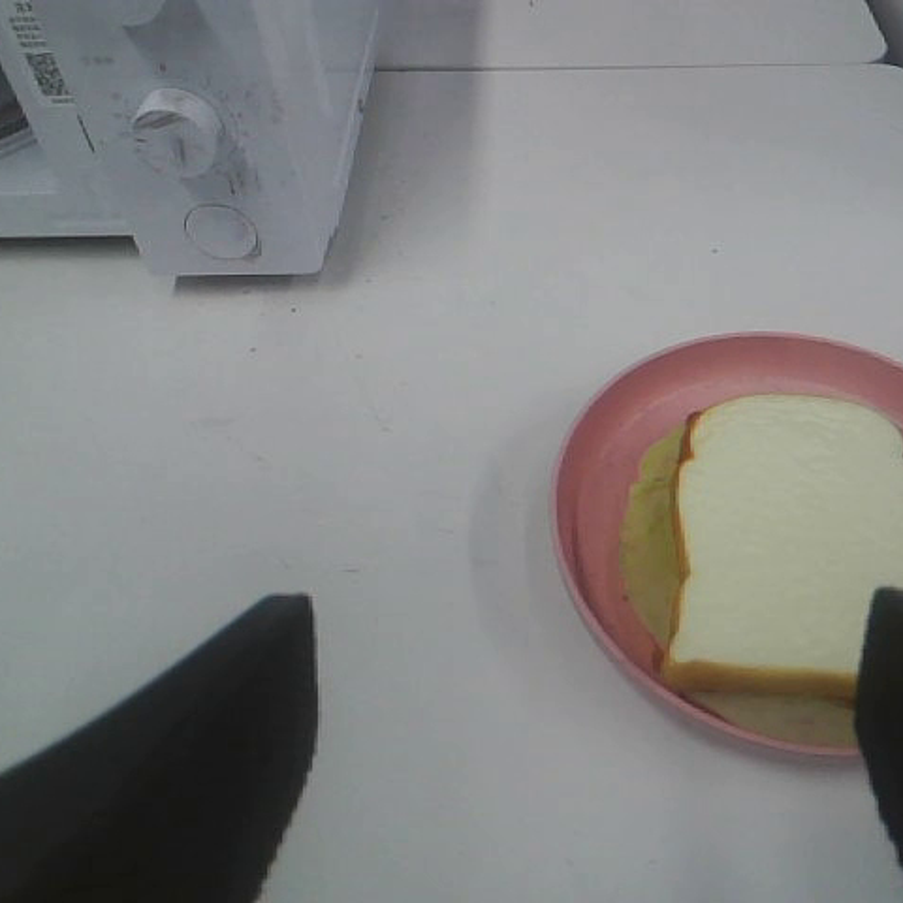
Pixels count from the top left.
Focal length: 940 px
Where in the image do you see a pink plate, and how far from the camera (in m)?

(599,454), 0.433 m

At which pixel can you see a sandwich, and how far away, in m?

(800,537), 0.363 m

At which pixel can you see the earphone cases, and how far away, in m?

earphone cases not found

